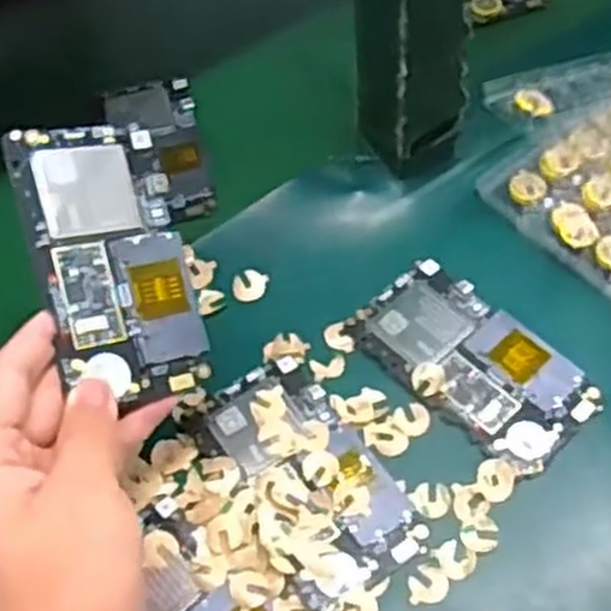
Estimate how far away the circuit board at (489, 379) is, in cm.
47.5
